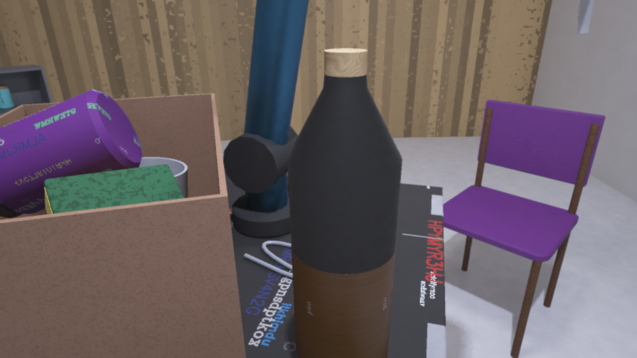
I need to know which of the spot at (x=329, y=335) and the bottle located at (x=343, y=217) is farther from the camera. Answer: The spot at (x=329, y=335)
Could you tell me how far apart the bottle located at (x=343, y=217) and the spot at (x=140, y=273) really are? Answer: 14.8 cm
Please give distance of the spot at (x=192, y=225) from the spot at (x=263, y=131). Answer: 33.0 cm
Give me the depth of the spot at (x=192, y=225). Answer: 27.6 cm
